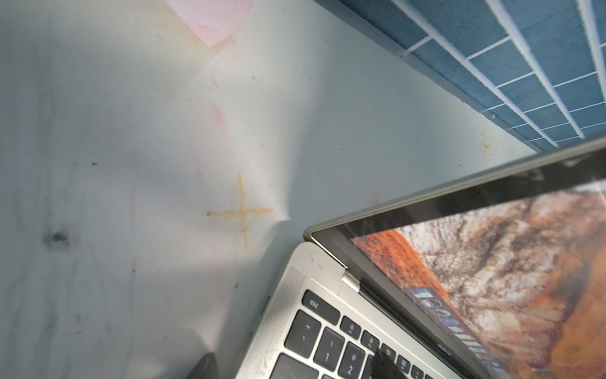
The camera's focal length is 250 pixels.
Need the closer of the point at x=325, y=371 and the point at x=493, y=144 to the camera.
the point at x=325, y=371
How far from the camera would you say the point at x=380, y=87 is? Give it in cm.
approximately 19.0 centimeters
Camera distance of the point at x=552, y=28? Give it in cm.
approximately 24.1 centimeters
Which is further into the scene, the point at x=413, y=357 or the point at x=192, y=89?
the point at x=413, y=357
Please determine how far apart the point at x=380, y=87 and the point at x=493, y=144 are. Give it in cm.
approximately 25.0 centimeters
Checking: how far is the point at x=507, y=100 from my camera right now? Give it in cm.
approximately 33.5 centimeters
